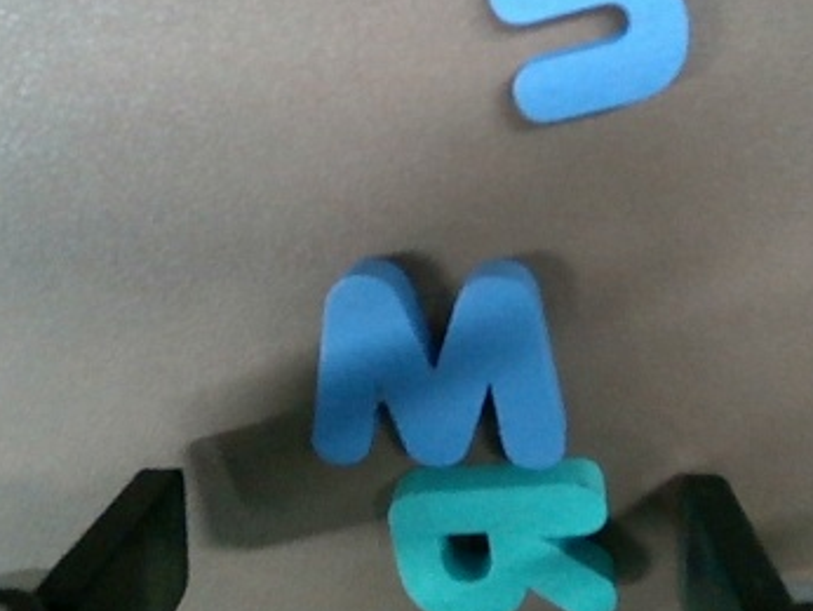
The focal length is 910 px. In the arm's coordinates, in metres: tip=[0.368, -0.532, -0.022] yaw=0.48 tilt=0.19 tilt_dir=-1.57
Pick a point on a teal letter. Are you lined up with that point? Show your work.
Teal letter: at (504, 541)
Spot straight below the gripper: (431, 528)
Gap right in the image ≈ 0.015 m
Gap up in the image ≈ 0.013 m
Image right, in the arm's axes = (cos(yaw), sin(yaw)) = (cos(0.48), sin(0.48)) = (0.887, 0.462)
Image up, in the arm's axes = (-sin(yaw), cos(yaw)) = (-0.462, 0.887)
Move = gap right × image right + gap up × image up = 0.015 × (0.887, 0.462) + 0.013 × (-0.462, 0.887) = (0.007, 0.018) m
Goal = tip + move = (0.368, -0.532) + (0.007, 0.018) = (0.375, -0.514) m
Length of the move = √(0.007² + 0.018²) = 0.019 m
Lined up (within 0.02 m)? 0.019 < 0.02, so yes
